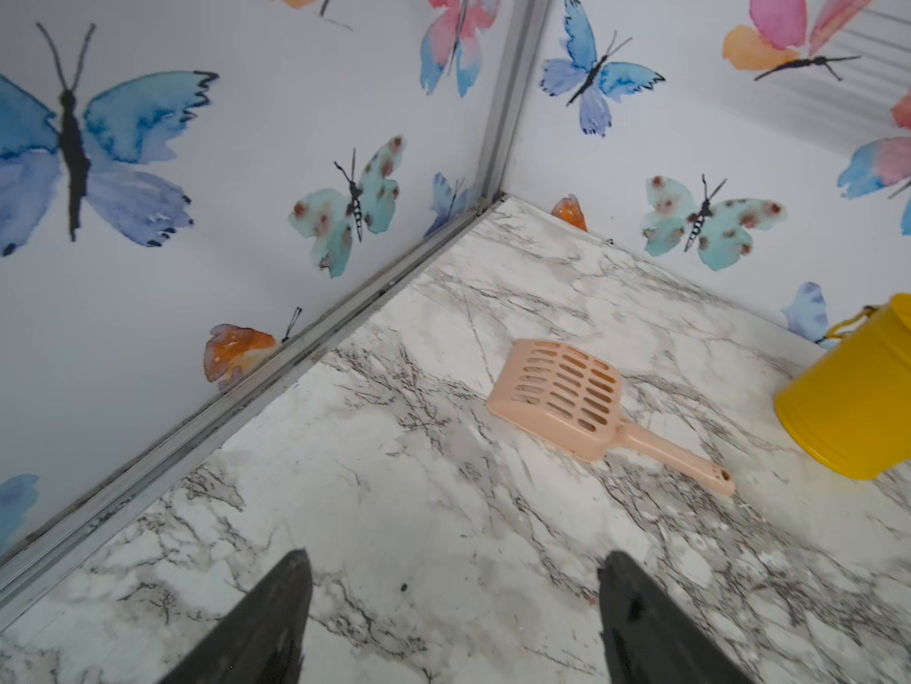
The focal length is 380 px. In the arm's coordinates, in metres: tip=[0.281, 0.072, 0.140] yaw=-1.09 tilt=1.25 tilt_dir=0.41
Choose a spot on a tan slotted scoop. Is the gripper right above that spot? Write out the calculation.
Tan slotted scoop: pixel (556, 393)
Spot straight below the gripper: (399, 656)
Gap right in the picture ~ 0.102 m
Gap up in the picture ~ 0.148 m
Picture right, in the arm's axes = (cos(yaw), sin(yaw)) = (cos(-1.09), sin(-1.09)) = (0.462, -0.887)
Picture up, in the arm's axes = (-sin(yaw), cos(yaw)) = (0.887, 0.462)
Move = gap right * picture right + gap up * picture up = 0.102 * (0.462, -0.887) + 0.148 * (0.887, 0.462) = (0.178, -0.022) m
New position = tip + move = (0.281, 0.072) + (0.178, -0.022) = (0.459, 0.050) m
Distance to move = sqrt(0.178**2 + (-0.022)**2) = 0.179 m
Lined up (within 0.02 m)? 0.179 >= 0.02, so no
